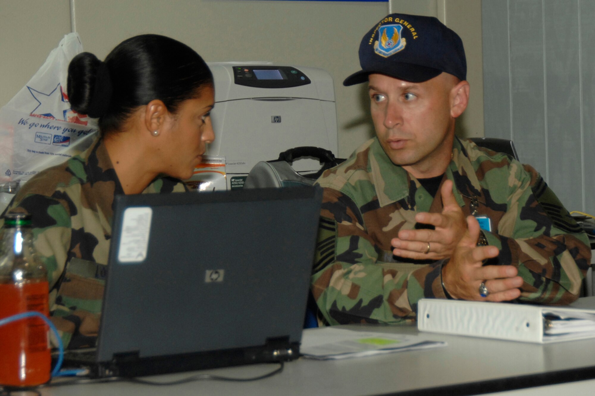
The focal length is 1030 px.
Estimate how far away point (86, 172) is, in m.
2.003
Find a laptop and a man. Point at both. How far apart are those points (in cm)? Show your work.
Laptop: pixel (206, 279), depth ≈ 149.8 cm
Man: pixel (433, 197), depth ≈ 218.4 cm
Offset across the image ≈ 43.7 cm
Depth offset = 218.4 − 149.8 = 68.6 cm
Total distance = √(offset across the image² + depth offset²) = √(43.7² + 68.6²) = 81.3 cm
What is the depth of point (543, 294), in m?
2.023
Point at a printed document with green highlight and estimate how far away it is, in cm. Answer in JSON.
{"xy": [357, 343], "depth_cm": 168.6}
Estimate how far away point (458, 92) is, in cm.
221.3
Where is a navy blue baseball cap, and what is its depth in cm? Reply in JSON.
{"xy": [410, 50], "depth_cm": 211.5}
